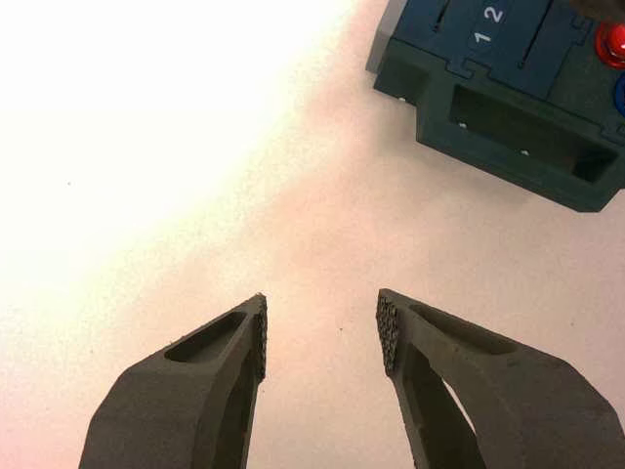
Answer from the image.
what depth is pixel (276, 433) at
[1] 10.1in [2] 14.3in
[2] 14.3in
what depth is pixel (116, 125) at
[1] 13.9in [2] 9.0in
[1] 13.9in
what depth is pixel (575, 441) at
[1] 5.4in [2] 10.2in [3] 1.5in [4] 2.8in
[4] 2.8in
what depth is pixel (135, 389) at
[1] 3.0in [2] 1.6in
[1] 3.0in
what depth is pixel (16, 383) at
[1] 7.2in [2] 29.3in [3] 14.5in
[3] 14.5in
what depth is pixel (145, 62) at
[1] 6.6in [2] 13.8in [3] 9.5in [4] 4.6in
[2] 13.8in
